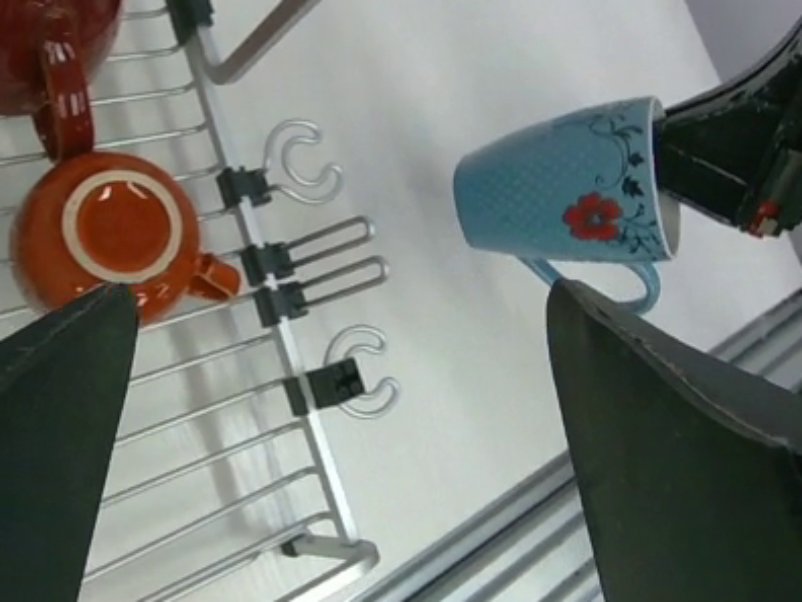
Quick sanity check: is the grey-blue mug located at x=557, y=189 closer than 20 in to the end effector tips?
yes

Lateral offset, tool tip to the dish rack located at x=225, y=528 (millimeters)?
left: 59 mm

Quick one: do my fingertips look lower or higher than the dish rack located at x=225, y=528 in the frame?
higher

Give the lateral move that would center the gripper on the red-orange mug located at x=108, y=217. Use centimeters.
left: 9.6 cm

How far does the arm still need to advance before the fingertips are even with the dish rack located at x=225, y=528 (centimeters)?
5.6 cm

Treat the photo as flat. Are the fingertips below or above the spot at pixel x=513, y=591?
above

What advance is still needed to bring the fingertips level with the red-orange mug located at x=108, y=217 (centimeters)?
12.5 cm

